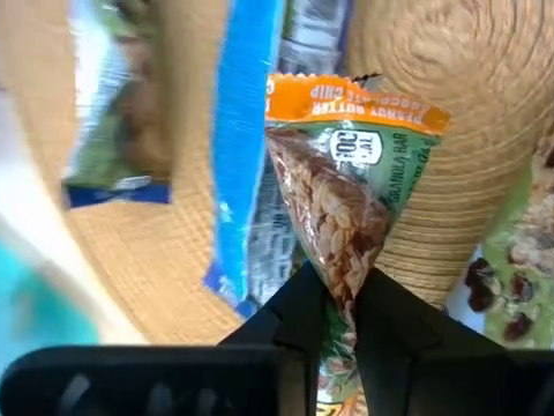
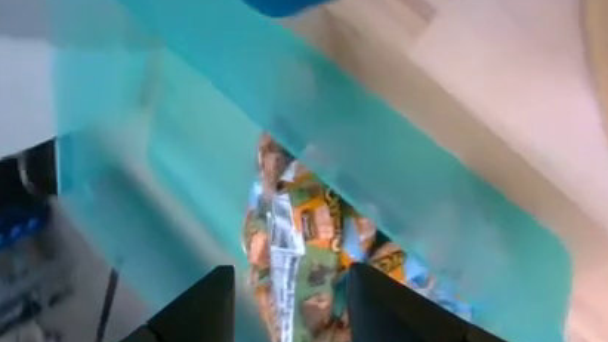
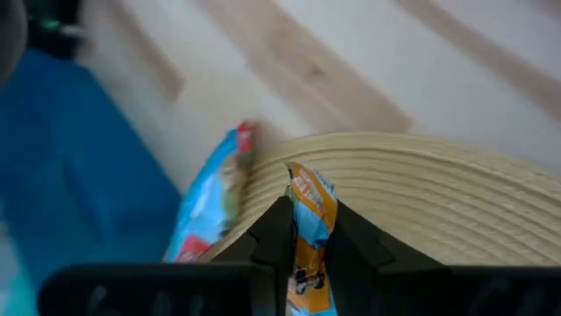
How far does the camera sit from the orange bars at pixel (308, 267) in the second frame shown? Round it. 23 cm
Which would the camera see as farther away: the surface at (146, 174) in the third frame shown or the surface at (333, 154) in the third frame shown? the surface at (146, 174) in the third frame shown
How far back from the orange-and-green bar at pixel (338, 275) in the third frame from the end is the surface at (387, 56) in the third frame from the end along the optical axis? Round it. 3 cm
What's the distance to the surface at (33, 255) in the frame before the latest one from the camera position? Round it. 334 cm
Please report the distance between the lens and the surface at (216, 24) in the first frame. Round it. 12 cm
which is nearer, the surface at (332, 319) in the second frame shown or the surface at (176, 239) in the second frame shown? the surface at (332, 319) in the second frame shown
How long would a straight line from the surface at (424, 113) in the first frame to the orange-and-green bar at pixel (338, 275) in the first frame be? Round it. 4 cm
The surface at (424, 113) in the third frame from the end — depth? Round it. 8 cm
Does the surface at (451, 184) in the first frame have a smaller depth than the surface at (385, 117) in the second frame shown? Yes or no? yes
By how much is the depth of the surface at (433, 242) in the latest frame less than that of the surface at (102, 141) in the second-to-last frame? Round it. 18 cm
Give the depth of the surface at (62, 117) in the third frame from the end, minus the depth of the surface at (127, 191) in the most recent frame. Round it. -5 cm
